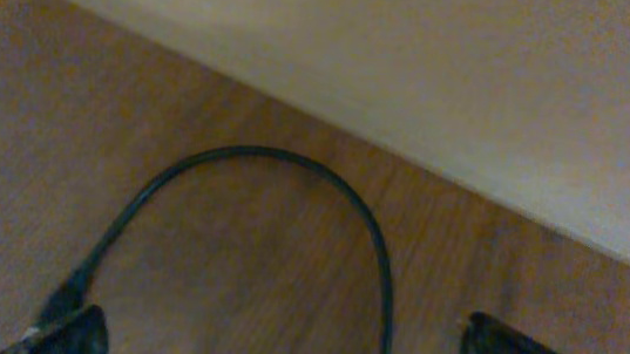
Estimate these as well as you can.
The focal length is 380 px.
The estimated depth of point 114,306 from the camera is 5.1in.
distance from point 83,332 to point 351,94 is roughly 5.1in
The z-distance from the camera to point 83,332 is 3.1in.
